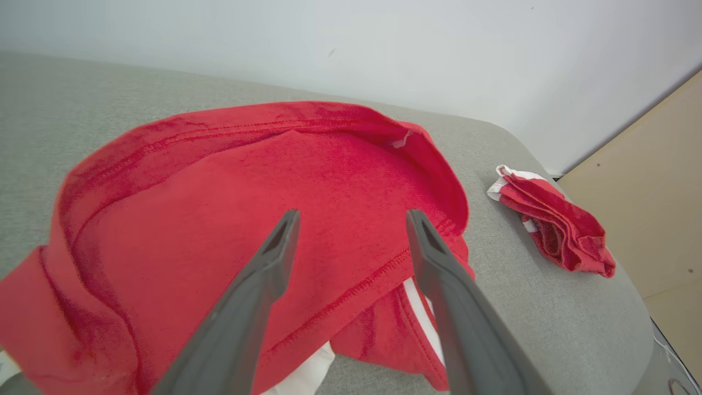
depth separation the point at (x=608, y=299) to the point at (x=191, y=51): 6.6 cm.
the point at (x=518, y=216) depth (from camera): 36.1 cm.
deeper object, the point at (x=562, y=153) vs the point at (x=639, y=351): The point at (x=562, y=153).
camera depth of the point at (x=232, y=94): 32.5 cm.
